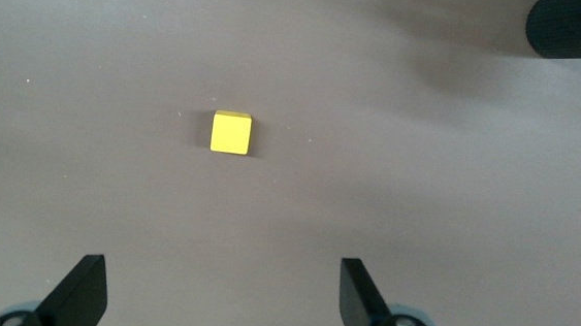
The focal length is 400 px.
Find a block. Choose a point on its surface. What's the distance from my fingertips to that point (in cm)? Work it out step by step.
Where the fingertips would meet: at (227, 267), depth ≈ 16.4 cm
Block: at (231, 133), depth ≈ 52.9 cm
Forward = object depth - fingertip depth = 52.9 - 16.4 = 36.5 cm
Right of the fingertips ≈ -1.8 cm
Down from the fingertips ≈ -4.5 cm
Total distance = √(forward² + right² + down²) = √(36.5² + (-1.8)² + (-4.5)²) = 36.8 cm
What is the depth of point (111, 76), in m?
0.567
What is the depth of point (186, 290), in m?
0.614
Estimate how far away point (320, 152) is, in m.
0.587
